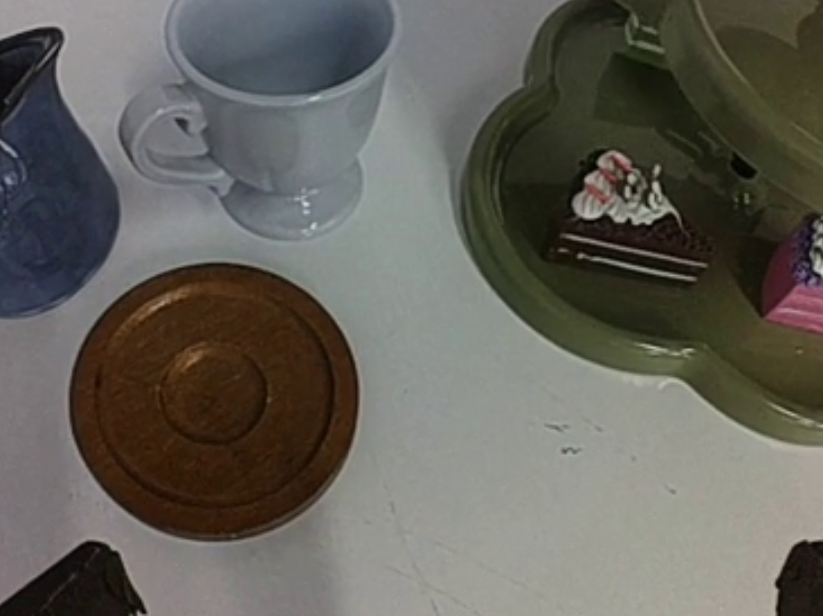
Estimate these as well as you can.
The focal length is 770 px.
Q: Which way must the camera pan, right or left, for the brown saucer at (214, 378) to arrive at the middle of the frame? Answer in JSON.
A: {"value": "left"}
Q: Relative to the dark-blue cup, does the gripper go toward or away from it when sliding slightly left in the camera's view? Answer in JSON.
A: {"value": "toward"}
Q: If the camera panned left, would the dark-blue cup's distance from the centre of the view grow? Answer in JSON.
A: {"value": "no"}
